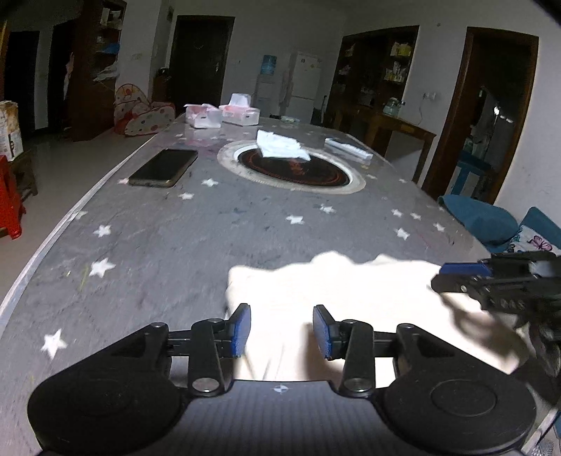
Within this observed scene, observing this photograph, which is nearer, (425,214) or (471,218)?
(425,214)

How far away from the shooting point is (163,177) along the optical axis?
0.35 metres

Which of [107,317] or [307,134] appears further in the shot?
[307,134]

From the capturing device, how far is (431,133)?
6.893ft

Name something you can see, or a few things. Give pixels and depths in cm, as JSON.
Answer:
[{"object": "round dark hob inset", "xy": [291, 168], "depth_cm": 51.4}, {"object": "cream garment", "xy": [351, 298], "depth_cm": 21.5}, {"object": "phone", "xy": [165, 167], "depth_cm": 38.6}, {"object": "blue sofa", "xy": [480, 221], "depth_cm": 105.2}, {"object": "white cloth", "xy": [281, 147], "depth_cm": 61.1}, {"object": "grey star-patterned table", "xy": [210, 238], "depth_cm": 26.9}]

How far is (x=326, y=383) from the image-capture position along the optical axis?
0.06 m

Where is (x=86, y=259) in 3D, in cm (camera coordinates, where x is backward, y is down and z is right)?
(-20.4, 1.2, -19.3)

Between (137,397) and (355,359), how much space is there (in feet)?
0.20

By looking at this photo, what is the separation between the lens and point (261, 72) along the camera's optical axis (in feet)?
12.97

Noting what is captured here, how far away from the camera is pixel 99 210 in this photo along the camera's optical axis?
0.27 metres

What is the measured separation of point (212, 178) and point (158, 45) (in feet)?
14.35

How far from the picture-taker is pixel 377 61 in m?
3.03

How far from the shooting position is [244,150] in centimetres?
56.0

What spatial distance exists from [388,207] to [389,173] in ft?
0.88

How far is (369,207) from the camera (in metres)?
0.42

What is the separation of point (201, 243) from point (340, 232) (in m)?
0.17

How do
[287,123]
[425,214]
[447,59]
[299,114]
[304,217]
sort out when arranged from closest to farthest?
[304,217] < [425,214] < [287,123] < [447,59] < [299,114]

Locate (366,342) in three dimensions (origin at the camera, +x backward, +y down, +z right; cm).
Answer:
(-8.5, 3.4, 3.0)
